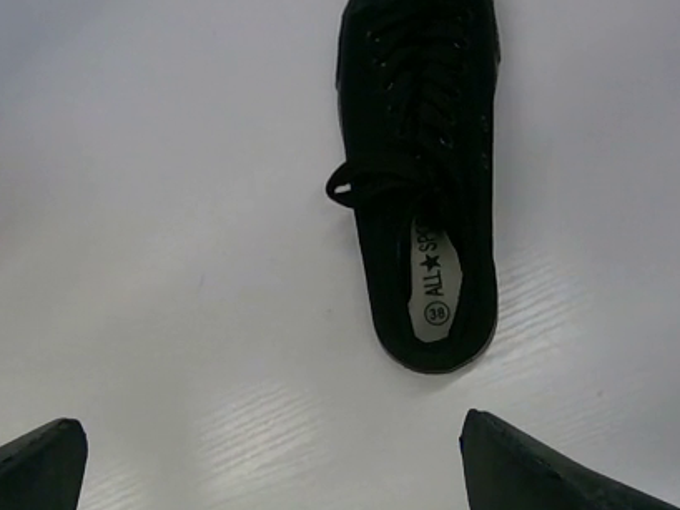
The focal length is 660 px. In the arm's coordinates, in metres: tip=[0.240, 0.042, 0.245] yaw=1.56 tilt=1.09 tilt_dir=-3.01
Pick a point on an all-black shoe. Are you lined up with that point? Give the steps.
All-black shoe: pixel (418, 39)
Spot straight below the gripper: (390, 457)
Offset right in the image ≈ 0.030 m
Offset up in the image ≈ 0.209 m
Image right, in the arm's axes = (cos(yaw), sin(yaw)) = (cos(1.56), sin(1.56)) = (0.011, 1.000)
Image up, in the arm's axes = (-sin(yaw), cos(yaw)) = (-1.000, 0.011)
Move = offset right * image right + offset up * image up = 0.030 * (0.011, 1.000) + 0.209 * (-1.000, 0.011) = (-0.209, 0.032) m
Goal = tip + move = (0.240, 0.042) + (-0.209, 0.032) = (0.031, 0.074) m
Distance to move = sqrt((-0.209)^2 + 0.032^2) = 0.211 m
Lined up (within 0.02 m)? 0.211 >= 0.02, so no
